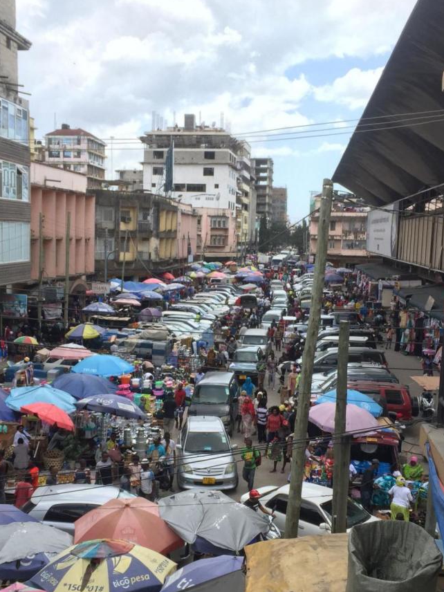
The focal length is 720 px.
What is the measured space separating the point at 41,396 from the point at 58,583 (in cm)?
701

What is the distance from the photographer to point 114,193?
5080cm

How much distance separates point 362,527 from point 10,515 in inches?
279

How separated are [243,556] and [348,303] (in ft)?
126

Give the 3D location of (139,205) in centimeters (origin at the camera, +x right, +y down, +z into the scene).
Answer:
(-597, -653, 5221)

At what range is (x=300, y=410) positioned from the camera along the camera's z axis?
10881mm

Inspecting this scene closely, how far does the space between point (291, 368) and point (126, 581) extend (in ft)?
58.3

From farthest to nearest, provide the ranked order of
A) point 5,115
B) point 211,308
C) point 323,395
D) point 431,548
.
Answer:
point 211,308, point 5,115, point 323,395, point 431,548

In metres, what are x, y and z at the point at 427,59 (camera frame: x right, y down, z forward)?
(4.54, -5.20, 16.26)

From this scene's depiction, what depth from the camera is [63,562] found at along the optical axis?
9463mm

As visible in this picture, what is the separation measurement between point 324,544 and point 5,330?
82.5ft

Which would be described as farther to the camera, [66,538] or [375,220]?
[375,220]

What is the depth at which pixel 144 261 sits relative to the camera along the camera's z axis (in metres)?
53.7

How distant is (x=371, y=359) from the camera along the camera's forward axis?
26.1 meters

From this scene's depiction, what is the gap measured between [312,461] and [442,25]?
9.43 m

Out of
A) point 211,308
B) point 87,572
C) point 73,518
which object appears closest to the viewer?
point 87,572

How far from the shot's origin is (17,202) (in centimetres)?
3070

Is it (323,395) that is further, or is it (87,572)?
(323,395)

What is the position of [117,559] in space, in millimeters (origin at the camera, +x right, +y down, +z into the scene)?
(-1386, 3504, 9426)

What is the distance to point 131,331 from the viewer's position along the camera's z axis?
91.0 ft

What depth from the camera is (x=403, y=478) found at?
1423cm

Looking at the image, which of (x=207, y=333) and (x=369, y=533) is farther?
(x=207, y=333)

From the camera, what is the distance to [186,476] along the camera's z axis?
52.0 ft
